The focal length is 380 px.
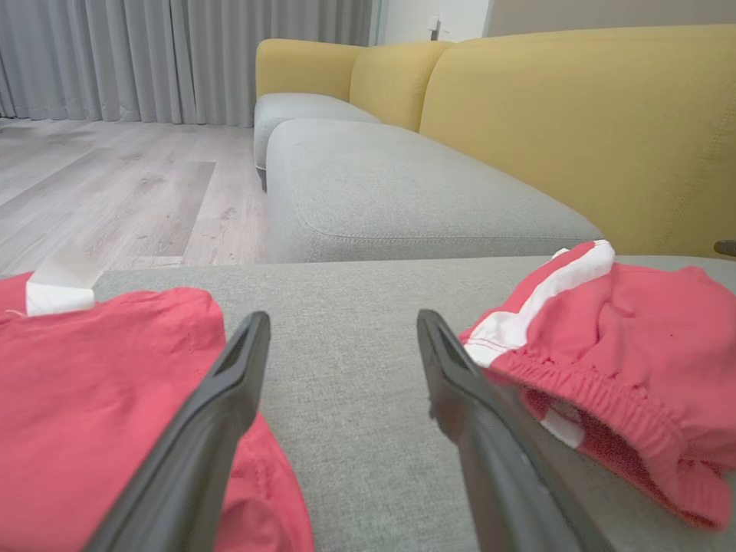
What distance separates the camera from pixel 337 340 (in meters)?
0.24

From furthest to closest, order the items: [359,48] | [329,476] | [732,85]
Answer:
[359,48] → [732,85] → [329,476]

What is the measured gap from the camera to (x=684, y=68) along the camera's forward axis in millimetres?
613

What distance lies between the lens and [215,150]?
2328mm

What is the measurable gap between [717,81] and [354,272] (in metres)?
0.64

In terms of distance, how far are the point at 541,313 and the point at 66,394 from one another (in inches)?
8.51

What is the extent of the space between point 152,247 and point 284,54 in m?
1.85

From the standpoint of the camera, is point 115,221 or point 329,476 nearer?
point 329,476

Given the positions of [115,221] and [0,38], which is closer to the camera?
[115,221]

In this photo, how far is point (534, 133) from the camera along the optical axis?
3.006 feet

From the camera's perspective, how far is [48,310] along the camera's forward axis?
0.479 feet

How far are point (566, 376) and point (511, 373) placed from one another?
0.02m

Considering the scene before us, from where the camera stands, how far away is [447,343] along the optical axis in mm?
89

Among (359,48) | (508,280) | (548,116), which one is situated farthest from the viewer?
(359,48)

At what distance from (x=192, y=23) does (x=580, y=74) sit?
10.165ft

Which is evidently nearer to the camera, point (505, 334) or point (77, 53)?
point (505, 334)

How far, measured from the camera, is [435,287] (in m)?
0.32

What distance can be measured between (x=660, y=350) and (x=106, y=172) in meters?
2.16

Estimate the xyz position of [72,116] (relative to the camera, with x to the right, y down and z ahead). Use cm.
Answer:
(-236.9, -129.2, 283.1)

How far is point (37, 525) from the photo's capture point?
0.09m

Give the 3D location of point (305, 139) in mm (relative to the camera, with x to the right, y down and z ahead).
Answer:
(-169, -368, 1014)

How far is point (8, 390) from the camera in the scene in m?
0.12

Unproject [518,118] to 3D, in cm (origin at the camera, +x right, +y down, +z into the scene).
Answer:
(37.5, -39.3, 97.3)
